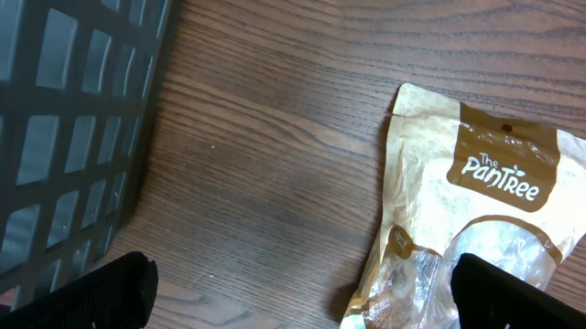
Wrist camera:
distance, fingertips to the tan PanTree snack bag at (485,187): 163 millimetres
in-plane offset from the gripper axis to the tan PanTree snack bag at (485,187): right: 127 millimetres, then down: 27 millimetres
